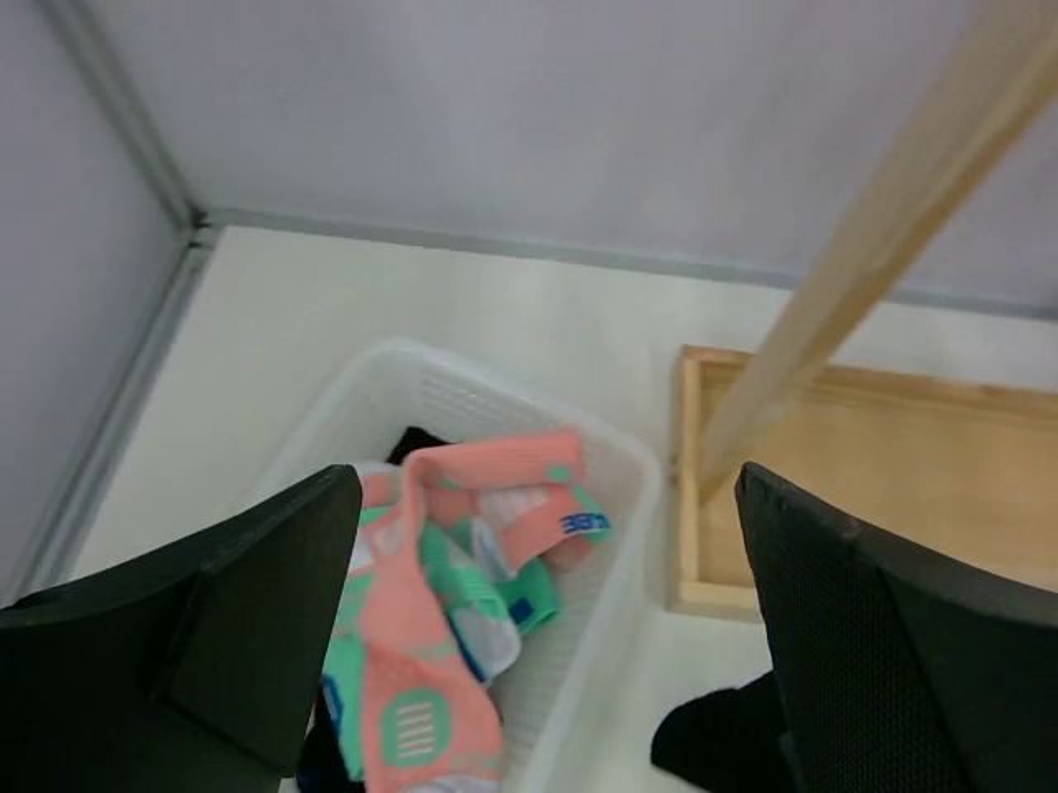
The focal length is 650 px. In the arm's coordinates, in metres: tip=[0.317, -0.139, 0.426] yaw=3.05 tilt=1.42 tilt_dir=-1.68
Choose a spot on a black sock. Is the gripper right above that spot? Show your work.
Black sock: at (719, 744)
Going straight down, the gripper lands at: (501, 693)
Offset right in the picture ≈ 0.085 m
Offset up in the picture ≈ -0.046 m
Picture right, in the arm's axes = (cos(yaw), sin(yaw)) = (cos(3.05), sin(3.05)) = (-0.996, 0.091)
Picture up, in the arm's axes = (-sin(yaw), cos(yaw)) = (-0.091, -0.996)
Move = offset right · picture right + offset up · picture up = 0.085 · (-0.996, 0.091) + (-0.046) · (-0.091, -0.996) = (-0.080, 0.054) m
New position = tip + move = (0.317, -0.139) + (-0.080, 0.054) = (0.237, -0.085) m
Distance to move = √((-0.080)² + 0.054²) = 0.097 m
Lined up (within 0.02 m)? 0.097 ≥ 0.02, so no
